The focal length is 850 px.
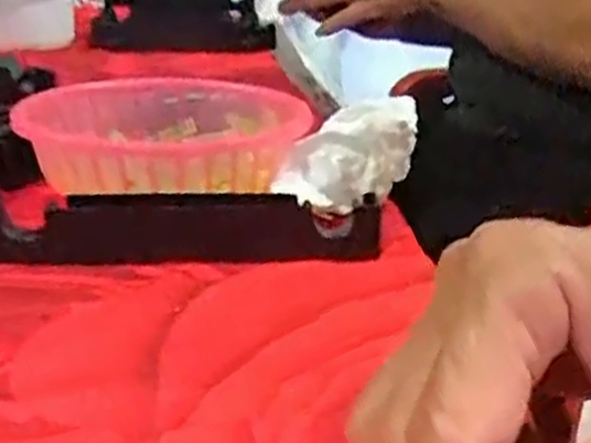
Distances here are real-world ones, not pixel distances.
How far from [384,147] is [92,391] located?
0.220 meters

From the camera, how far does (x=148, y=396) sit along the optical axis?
12.17 inches

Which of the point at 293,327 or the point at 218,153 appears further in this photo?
the point at 218,153

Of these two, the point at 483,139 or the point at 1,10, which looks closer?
the point at 483,139

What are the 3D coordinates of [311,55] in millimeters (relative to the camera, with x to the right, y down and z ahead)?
(17, -163, 850)

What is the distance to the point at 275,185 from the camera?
48.7 centimetres

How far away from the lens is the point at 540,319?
0.176 metres

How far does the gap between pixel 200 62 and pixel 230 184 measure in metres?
0.460

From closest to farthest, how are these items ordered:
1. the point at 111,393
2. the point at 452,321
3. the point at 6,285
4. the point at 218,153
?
the point at 452,321
the point at 111,393
the point at 6,285
the point at 218,153

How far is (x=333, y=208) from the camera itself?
479 mm

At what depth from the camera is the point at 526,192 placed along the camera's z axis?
63.6 cm

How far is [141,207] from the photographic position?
415 mm

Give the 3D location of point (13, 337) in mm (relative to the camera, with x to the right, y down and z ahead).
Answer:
(-112, 47, 351)

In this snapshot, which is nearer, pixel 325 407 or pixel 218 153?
pixel 325 407

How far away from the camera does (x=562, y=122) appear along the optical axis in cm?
62.5

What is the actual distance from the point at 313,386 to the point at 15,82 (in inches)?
18.75

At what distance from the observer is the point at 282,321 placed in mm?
371

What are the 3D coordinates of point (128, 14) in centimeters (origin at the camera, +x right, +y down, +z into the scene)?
(-19.8, -24.7, 105.8)

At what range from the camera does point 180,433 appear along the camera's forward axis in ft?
0.929

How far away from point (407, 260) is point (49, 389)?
0.621 feet

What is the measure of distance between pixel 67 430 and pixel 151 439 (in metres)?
0.031

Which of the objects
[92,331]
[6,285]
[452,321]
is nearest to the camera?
[452,321]
